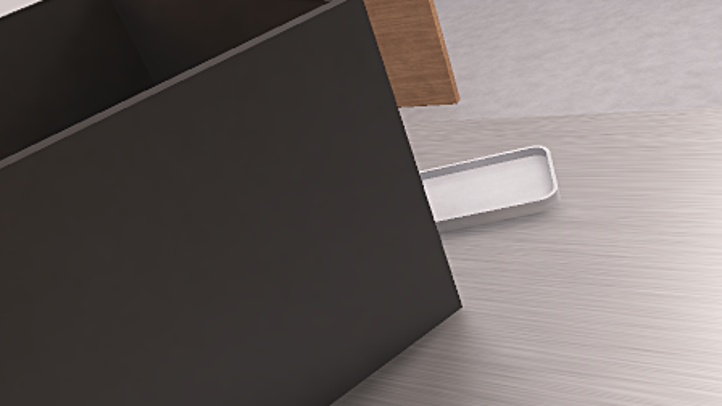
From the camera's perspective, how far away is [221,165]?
1.147 ft

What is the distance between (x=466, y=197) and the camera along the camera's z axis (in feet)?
1.90

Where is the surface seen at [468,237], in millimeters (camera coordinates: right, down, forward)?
(84, 27, 534)

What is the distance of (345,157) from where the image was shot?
38.6 cm

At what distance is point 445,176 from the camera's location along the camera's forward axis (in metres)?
0.62

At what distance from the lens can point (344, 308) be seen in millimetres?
415

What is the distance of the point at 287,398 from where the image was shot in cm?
41.2

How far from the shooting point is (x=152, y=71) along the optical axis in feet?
2.87

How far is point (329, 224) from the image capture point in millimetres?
393

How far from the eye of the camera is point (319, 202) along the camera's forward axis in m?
0.39
